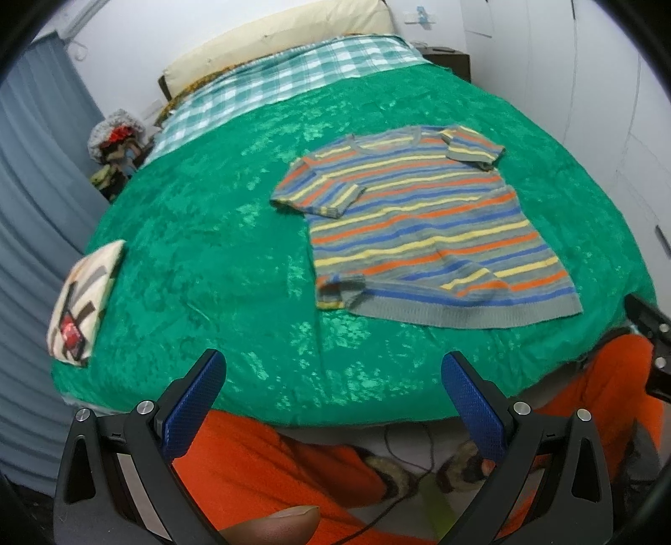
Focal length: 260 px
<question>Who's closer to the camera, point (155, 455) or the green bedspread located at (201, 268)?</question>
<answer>point (155, 455)</answer>
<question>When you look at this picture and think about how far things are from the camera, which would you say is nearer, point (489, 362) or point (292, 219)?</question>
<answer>point (489, 362)</answer>
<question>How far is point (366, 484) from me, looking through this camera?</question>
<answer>roughly 39.3 centimetres</answer>
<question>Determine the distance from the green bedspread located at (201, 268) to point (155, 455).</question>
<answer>roughly 45.8 centimetres</answer>
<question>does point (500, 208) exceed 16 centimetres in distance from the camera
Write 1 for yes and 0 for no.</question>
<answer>1</answer>
